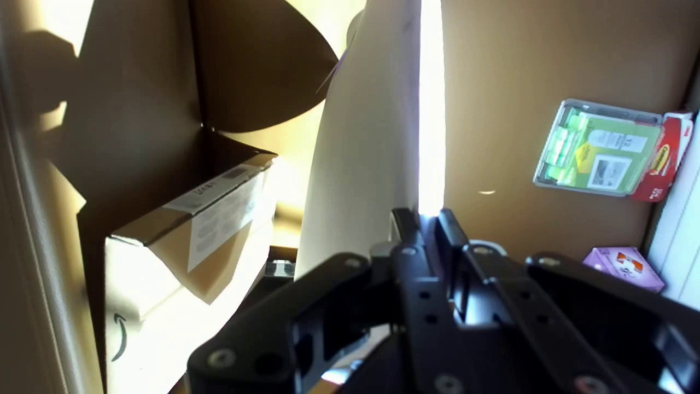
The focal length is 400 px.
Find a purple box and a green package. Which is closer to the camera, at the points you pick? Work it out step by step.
Purple box: pixel (624, 267), depth ≈ 49.3 cm
Green package: pixel (602, 149), depth ≈ 42.7 cm
Comparison: 42.7 < 49.3
Closer to the camera: green package
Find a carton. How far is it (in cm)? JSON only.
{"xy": [175, 289], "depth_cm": 30.0}
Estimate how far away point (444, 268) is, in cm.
15.0
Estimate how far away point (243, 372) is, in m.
0.081
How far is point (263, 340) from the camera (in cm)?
8.9
